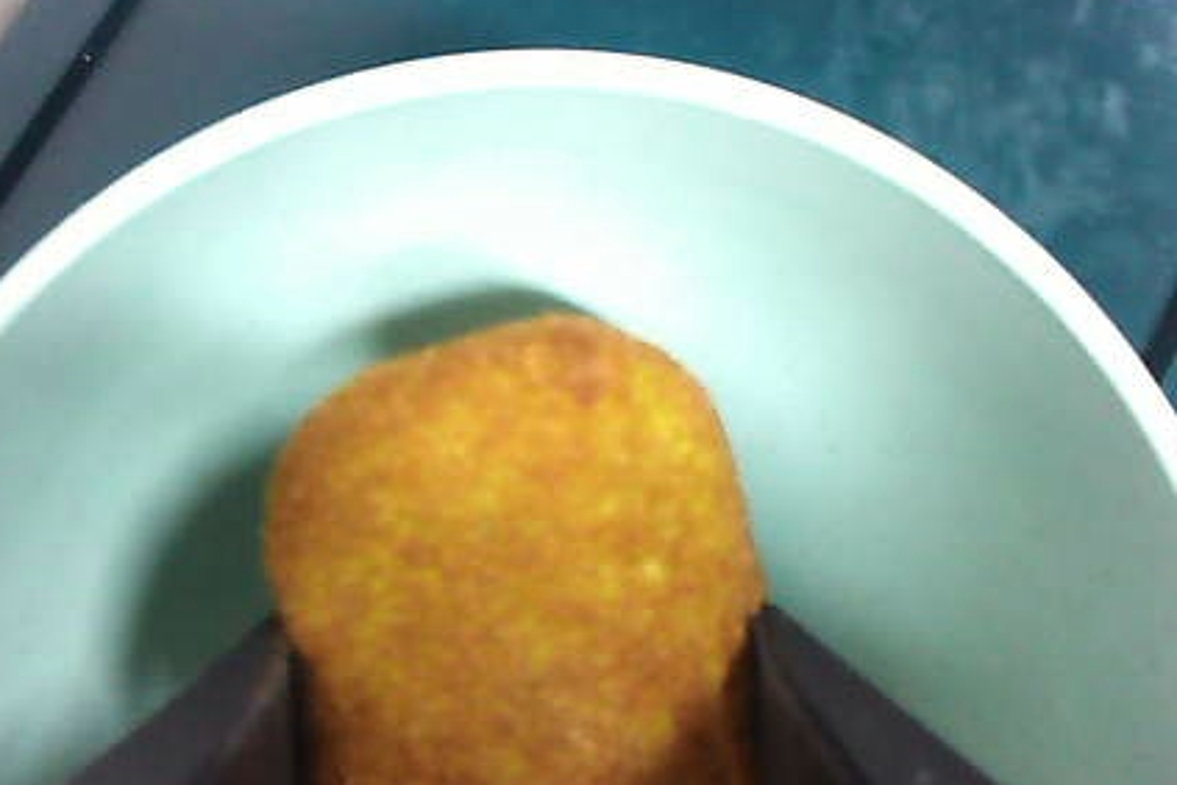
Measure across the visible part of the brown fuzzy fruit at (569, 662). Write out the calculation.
Real size ≈ 3.9 cm
Opposite edges: (303, 673), (745, 655)
Apparent size = √((745 - 303)² + (673 - 655)²) = 442 px
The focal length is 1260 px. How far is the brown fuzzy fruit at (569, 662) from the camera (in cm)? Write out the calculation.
Distance = focal length · real size / apparent size = 1260 · 3.9 / 442 = 11.1 cm
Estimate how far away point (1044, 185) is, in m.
0.172
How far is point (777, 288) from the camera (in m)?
0.136
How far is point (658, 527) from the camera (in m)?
0.109
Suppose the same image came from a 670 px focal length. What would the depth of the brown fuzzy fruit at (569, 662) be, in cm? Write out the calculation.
Distance = focal length · real size / apparent size = 670 · 3.9 / 442 = 5.9 cm
